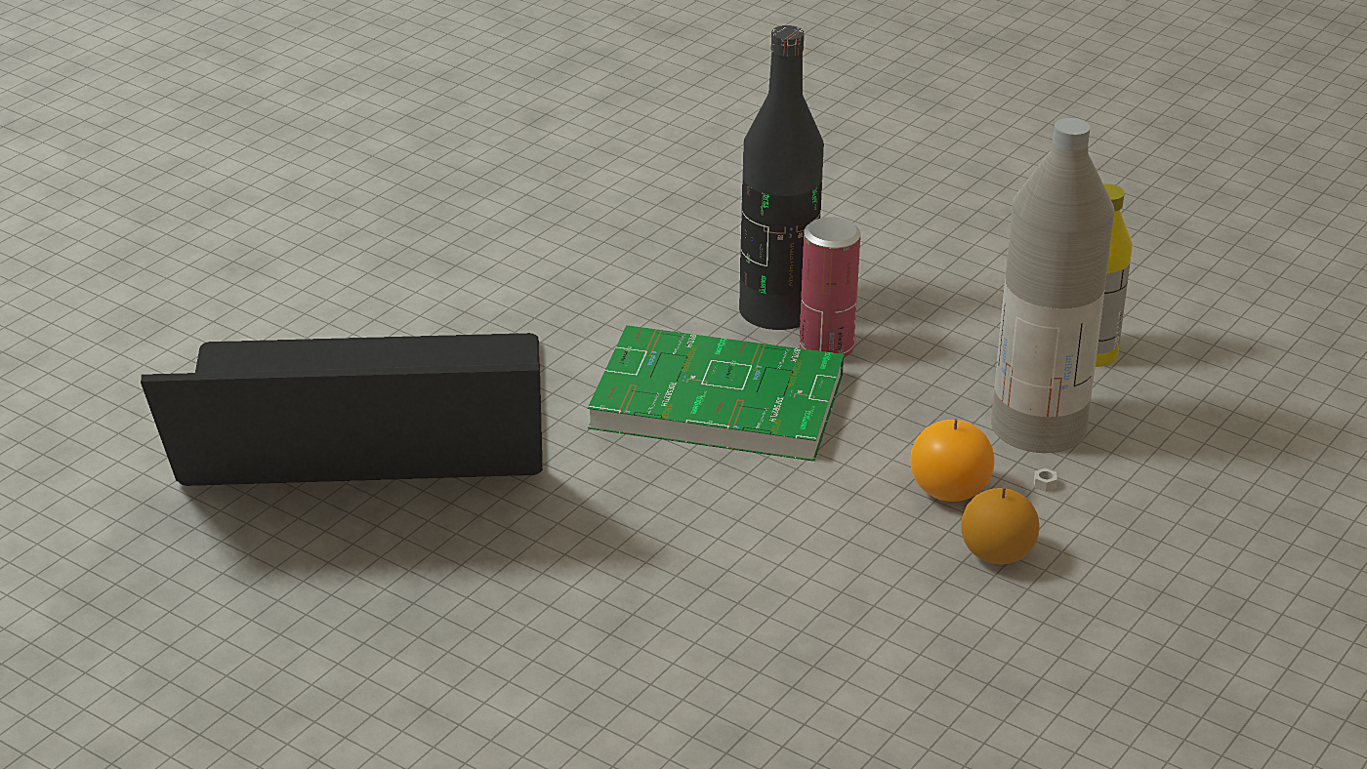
At what distance from the camera does the surface at <705, 394> appear?

2.24 m

Camera-to-surface at <319, 323> range?

2.38 m

distance camera the laptop seen at <352, 410>

2.04 m

please estimate depth for the bottle seen at <1053, 298>

2.12 m

Say the depth of the book seen at <717, 392>.

2.25 m

What distance separates the can seen at <829, 286> from the camera?

2.28 m

camera to the surface at <749, 146> distance pls

2.29 m

